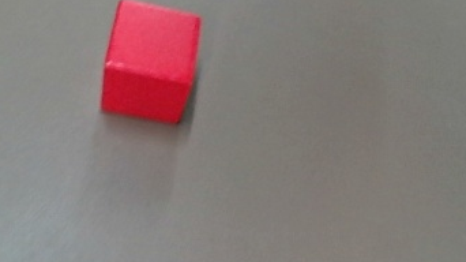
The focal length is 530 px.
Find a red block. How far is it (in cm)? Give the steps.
Location: (154, 40)
Edges: (141, 116), (160, 7)
Apparent size = √((160 - 141)² + (116 - 7)²) = 111 px
True size ≈ 6.4 cm
Distance from the camera = focal length × true size / apparent size = 530 × 6.4 / 111 = 30.6 cm
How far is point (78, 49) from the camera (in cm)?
33.5
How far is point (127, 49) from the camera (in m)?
0.286
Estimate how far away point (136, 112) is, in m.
0.314
